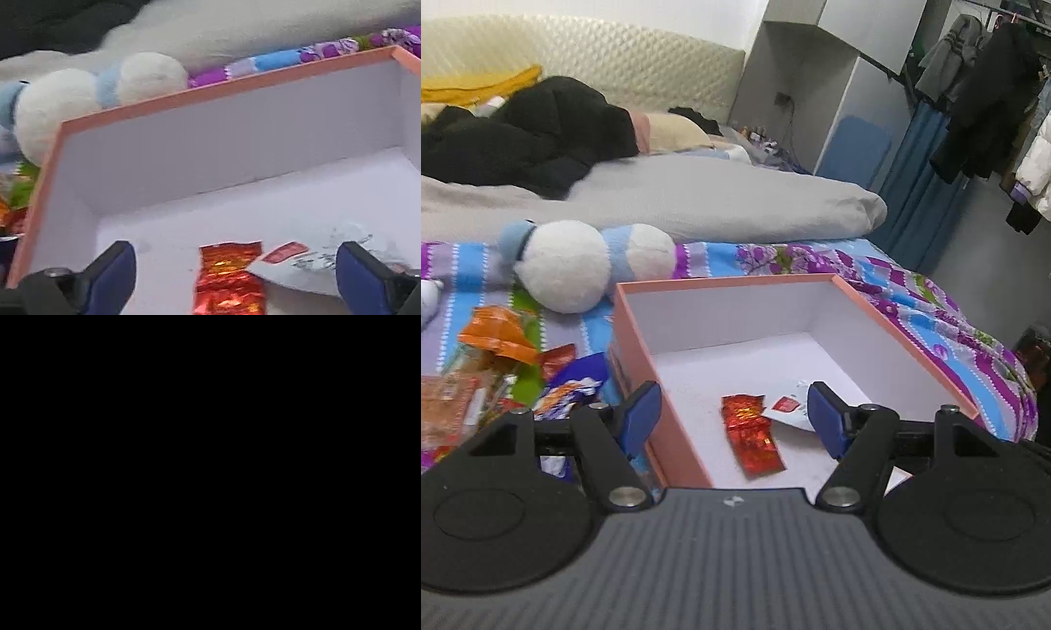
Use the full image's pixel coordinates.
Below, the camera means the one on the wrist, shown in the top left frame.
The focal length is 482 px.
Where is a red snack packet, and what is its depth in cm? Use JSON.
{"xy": [230, 306], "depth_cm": 34.6}
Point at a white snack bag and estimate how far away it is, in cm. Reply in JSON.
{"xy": [303, 270], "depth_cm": 31.8}
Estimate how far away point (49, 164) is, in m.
0.37
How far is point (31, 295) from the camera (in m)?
0.08
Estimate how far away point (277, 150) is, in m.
0.48
